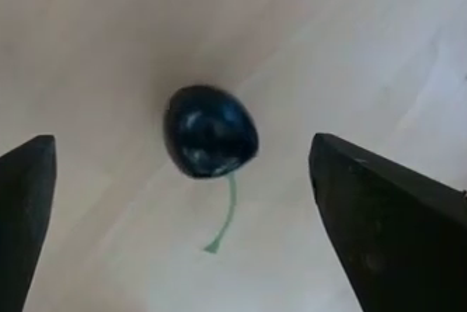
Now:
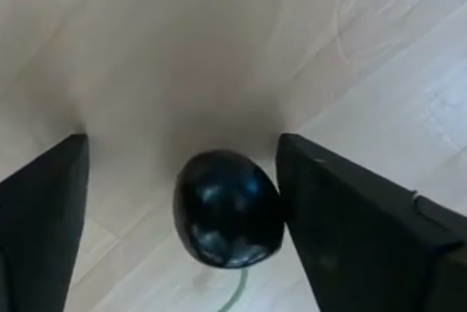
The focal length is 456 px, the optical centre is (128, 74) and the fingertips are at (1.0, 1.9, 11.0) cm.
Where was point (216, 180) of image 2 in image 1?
[197, 107]
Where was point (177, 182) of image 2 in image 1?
[163, 114]
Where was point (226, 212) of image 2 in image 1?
[203, 131]
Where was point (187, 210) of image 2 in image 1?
[175, 135]
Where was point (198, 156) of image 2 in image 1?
[179, 91]
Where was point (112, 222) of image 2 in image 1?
[107, 165]
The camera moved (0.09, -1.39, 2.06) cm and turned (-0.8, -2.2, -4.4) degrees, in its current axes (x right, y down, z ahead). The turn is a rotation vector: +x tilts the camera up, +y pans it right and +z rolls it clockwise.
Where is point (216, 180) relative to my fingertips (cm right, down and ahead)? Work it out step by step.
Match in image 1: (197, 107)
Lens distortion: small
Corrected for the turn = (197, 107) rotated by (0.8, 2.2, 4.4) degrees = (212, 107)
Parallax in y = 107 - 180 = -73 px
Pixels from centre = 107 - 74 = 33 px
Depth = (focal length * move down - pixels from centre * move ahead) / parallax = (456 * (-1.39) - 33 * 2.06) / (-73) = (-633.84 - 67.98) / (-73) = -701.82 / (-73) = 9.6 cm
Right of the camera = (x - centre x) * depth / focal length = (216 - 128) * 9.6 / 456 = 1.9 cm
Down from the camera = (y - centre y) * depth / focal length = (180 - 74) * 9.6 / 456 = 2.2 cm
From the fingertips = (right, down, depth) - fingertips = (1.9, 2.2, 9.6) - (1.0, 1.9, 11.0) = (0.9, 0.3, -1.4) cm
Between the fingers? yes
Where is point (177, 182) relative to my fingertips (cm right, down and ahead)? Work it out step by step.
Match in image 1: (163, 114)
Lens distortion: small
Corrected for the turn = (163, 114) rotated by (0.8, 2.2, 4.4) degrees = (178, 111)
Parallax in y = 111 - 182 = -71 px
Pixels from centre = 111 - 74 = 37 px
Depth = (focal length * move down - pixels from centre * move ahead) / parallax = (456 * (-1.39) - 37 * 2.06) / (-71) = (-633.84 - 76.22) / (-71) = -710.06 / (-71) = 10.0 cm
Right of the camera = (x - centre x) * depth / focal length = (177 - 128) * 10.0 / 456 = 1.1 cm
Down from the camera = (y - centre y) * depth / focal length = (182 - 74) * 10.0 / 456 = 2.4 cm
From the fingertips = (right, down, depth) - fingertips = (1.1, 2.4, 10.0) - (1.0, 1.9, 11.0) = (0.1, 0.5, -1.0) cm
Between the fingers? yes
